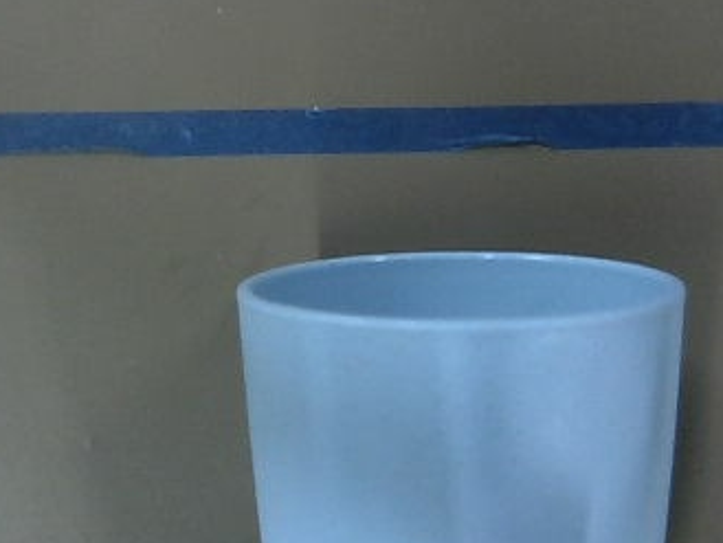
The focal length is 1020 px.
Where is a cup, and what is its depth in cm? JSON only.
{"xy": [460, 414], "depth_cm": 15.5}
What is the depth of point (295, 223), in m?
0.221
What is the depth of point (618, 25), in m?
0.223
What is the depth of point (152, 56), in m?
0.219
